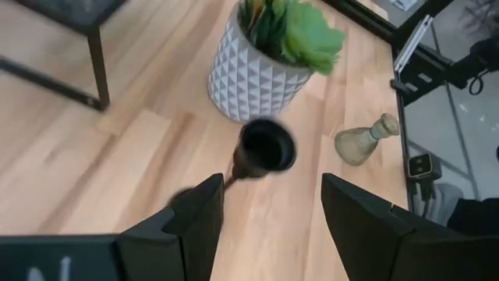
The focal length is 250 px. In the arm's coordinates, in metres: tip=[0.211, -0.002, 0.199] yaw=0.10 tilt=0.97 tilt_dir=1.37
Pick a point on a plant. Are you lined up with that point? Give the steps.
Plant: at (284, 27)
Going straight down, the gripper lands at: (186, 255)
Offset right in the image ~ 0.047 m
Offset up in the image ~ 0.204 m
Image right, in the arm's axes = (cos(yaw), sin(yaw)) = (cos(0.10), sin(0.10)) = (0.995, 0.100)
Image up, in the arm's axes = (-sin(yaw), cos(yaw)) = (-0.100, 0.995)
Move = offset right * image right + offset up * image up = 0.047 * (0.995, 0.100) + 0.204 * (-0.100, 0.995) = (0.026, 0.208) m
Goal = tip + move = (0.211, -0.002) + (0.026, 0.208) = (0.237, 0.206) m
Distance to move = sqrt(0.026**2 + 0.208**2) = 0.210 m
Lined up (within 0.02 m)? 0.210 >= 0.02, so no
